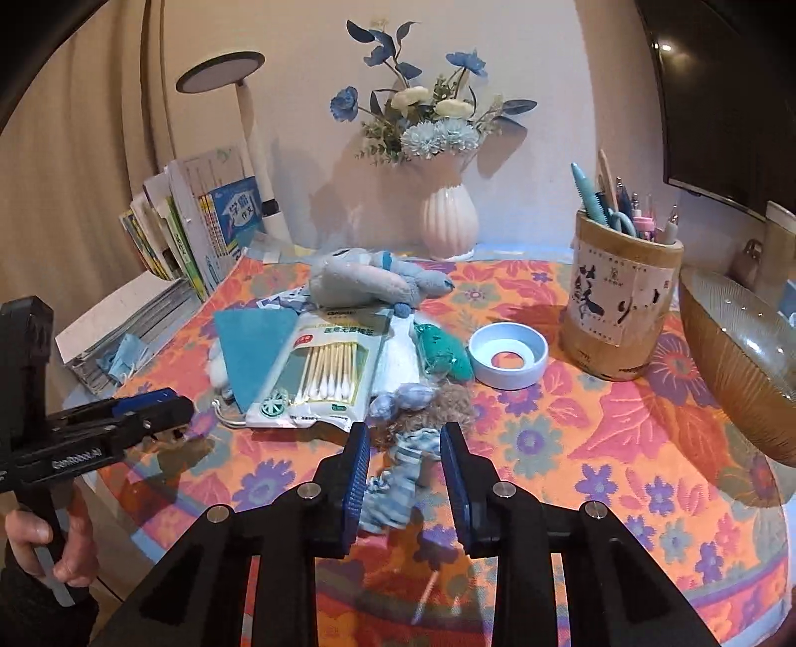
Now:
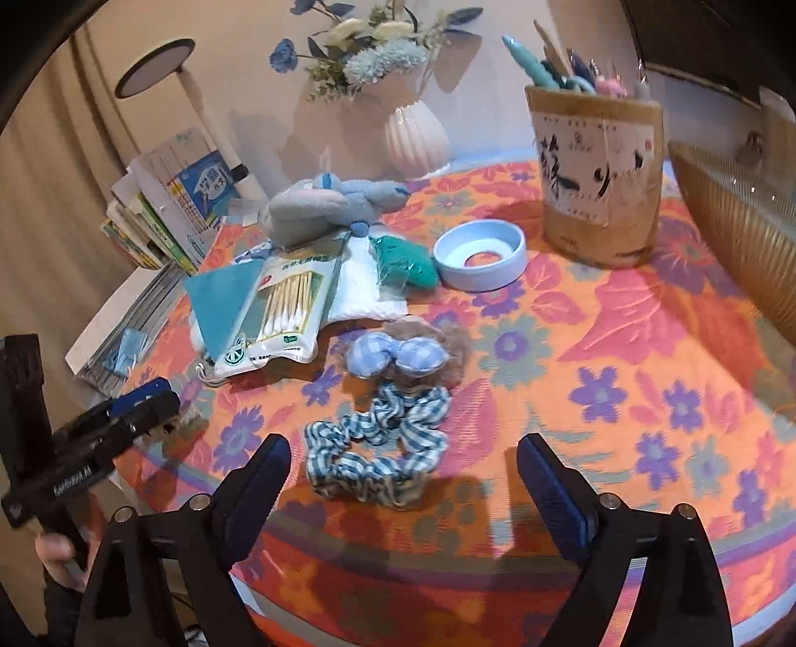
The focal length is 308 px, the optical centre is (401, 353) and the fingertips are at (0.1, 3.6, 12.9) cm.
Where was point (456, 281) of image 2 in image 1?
[487, 378]
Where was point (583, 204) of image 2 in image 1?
[603, 327]
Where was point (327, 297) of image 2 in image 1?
[373, 373]
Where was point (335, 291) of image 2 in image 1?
[377, 368]
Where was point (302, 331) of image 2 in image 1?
[352, 403]
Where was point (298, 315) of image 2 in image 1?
[345, 385]
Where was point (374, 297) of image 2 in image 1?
[415, 381]
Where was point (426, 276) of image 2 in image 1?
[464, 371]
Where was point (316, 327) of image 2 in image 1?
[364, 401]
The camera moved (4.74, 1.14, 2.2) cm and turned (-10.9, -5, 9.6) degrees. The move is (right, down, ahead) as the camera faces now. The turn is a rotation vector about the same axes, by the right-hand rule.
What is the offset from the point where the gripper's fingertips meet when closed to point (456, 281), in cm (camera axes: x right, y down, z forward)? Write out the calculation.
Same point in image 1: (487, 378)
Lens distortion: small
Corrected for the turn = (487, 378) rotated by (10.9, 5, -9.6) degrees = (516, 302)
Shift in x = 516 − 456 = 60 px
Pixels from centre = 516 − 401 = 115 px
Depth = (focal length × move right − pixels from centre × move ahead) ÷ shift = (308 × 4.74 − 115 × 2.2) ÷ 60 = (1459.92 − 253) ÷ 60 = 1206.92 ÷ 60 = 20.1 cm
Right of the camera = (x − centre x) × depth ÷ focal length = (456 − 401) × 20.1 ÷ 308 = 3.6 cm
Down from the camera = (y − centre y) × depth ÷ focal length = (281 − 353) × 20.1 ÷ 308 = -4.7 cm
From the fingertips = (right, down, depth) − fingertips = (3.6, -4.7, 20.1) − (0.1, 3.6, 12.9) = (3.5, -8.3, 7.2) cm
Between the fingers? no
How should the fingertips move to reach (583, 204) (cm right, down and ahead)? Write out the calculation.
Same point in image 1: (603, 327)
Lens distortion: large, but it mostly cancels out here
Corrected for the turn = (603, 327) rotated by (10.9, 5, -9.6) degrees = (642, 222)
Shift in x = 642 − 583 = 59 px
Pixels from centre = 642 − 401 = 241 px
Depth = (focal length × move right − pixels from centre × move ahead) ÷ shift = (308 × 4.74 − 241 × 2.2) ÷ 59 = (1459.92 − 530.2) ÷ 59 = 929.72 ÷ 59 = 15.8 cm
Right of the camera ≈ 11.9 cm
Down from the camera ≈ -9.7 cm
From the fingertips = (right, down, depth) − fingertips = (11.9, -9.7, 15.8) − (0.1, 3.6, 12.9) = (11.8, -13.3, 2.9) cm
Between the fingers? no
